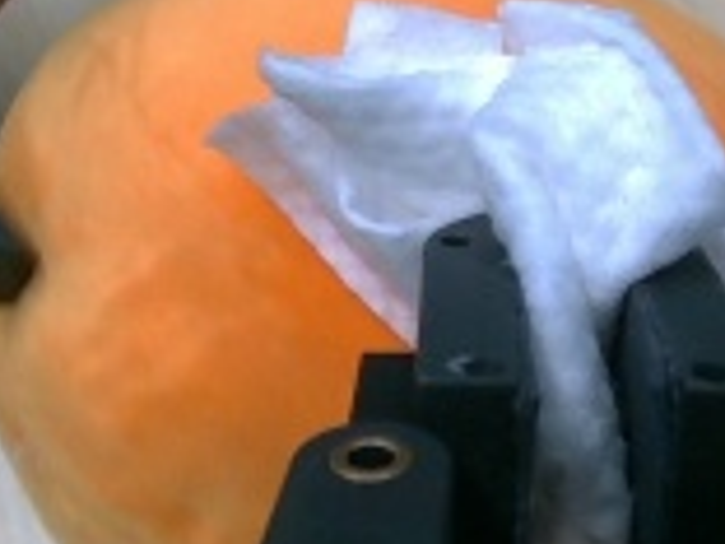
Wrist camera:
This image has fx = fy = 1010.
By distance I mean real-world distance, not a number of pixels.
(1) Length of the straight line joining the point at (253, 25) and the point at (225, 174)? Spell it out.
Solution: One inch
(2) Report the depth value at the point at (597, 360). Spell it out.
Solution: Three inches
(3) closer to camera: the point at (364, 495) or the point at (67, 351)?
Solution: The point at (364, 495)
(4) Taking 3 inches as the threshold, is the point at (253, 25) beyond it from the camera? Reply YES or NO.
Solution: YES
